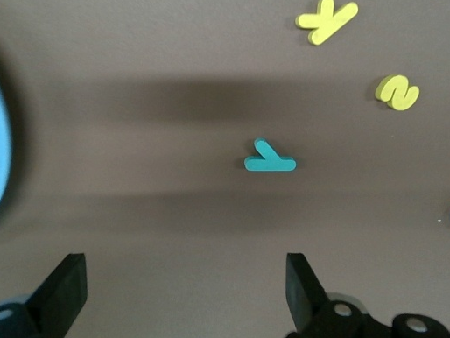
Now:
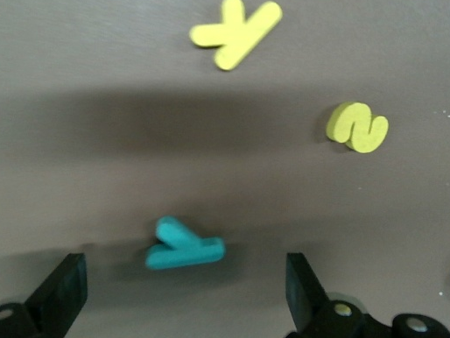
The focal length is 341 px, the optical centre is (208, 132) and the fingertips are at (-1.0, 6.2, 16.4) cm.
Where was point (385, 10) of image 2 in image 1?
[429, 13]
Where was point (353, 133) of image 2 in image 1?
[393, 96]
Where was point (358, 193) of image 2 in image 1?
[391, 140]
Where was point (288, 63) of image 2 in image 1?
[356, 44]
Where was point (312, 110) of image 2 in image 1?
[368, 78]
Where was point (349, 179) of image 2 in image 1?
[386, 128]
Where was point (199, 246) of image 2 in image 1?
[279, 160]
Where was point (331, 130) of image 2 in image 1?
[378, 92]
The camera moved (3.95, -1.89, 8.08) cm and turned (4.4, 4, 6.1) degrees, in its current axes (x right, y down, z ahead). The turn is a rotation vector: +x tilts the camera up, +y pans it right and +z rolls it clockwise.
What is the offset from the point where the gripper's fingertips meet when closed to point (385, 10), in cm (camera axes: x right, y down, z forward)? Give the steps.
Match in image 1: (429, 13)
Lens distortion: small, but the point shifts too little to triangulate reliably
Depth ≈ 14.6 cm
Right of the camera = (x - centre x) × depth / focal length = (385 - 208) × 14.6 / 341 = 7.6 cm
Down from the camera = (y - centre y) × depth / focal length = (10 - 132) × 14.6 / 341 = -5.2 cm
From the fingertips = (right, down, depth) - fingertips = (7.6, -5.2, 14.6) - (-1.0, 6.2, 16.4) = (8.6, -11.4, -1.8) cm
Between the fingers? no
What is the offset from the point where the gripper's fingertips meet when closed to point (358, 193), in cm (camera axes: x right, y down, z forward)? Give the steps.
Match in image 1: (391, 140)
Lens distortion: small
Without the rotation = (391, 140) rotated by (-4.4, -4, -6.1) degrees = (363, 148)
Disparity in y = 148 - 193 = -45 px
Pixels from centre = 148 - 132 = 16 px
Depth = (focal length × move down - pixels from centre × move ahead) / disparity = (341 × (-1.89) - 16 × 8.08) / (-45) = (-644.49 - 129.28) / (-45) = -773.77 / (-45) = 17.2 cm
Right of the camera = (x - centre x) × depth / focal length = (358 - 208) × 17.2 / 341 = 7.6 cm
Down from the camera = (y - centre y) × depth / focal length = (193 - 132) × 17.2 / 341 = 3.1 cm
From the fingertips = (right, down, depth) - fingertips = (7.6, 3.1, 17.2) - (-1.0, 6.2, 16.4) = (8.6, -3.1, 0.8) cm
Between the fingers? no
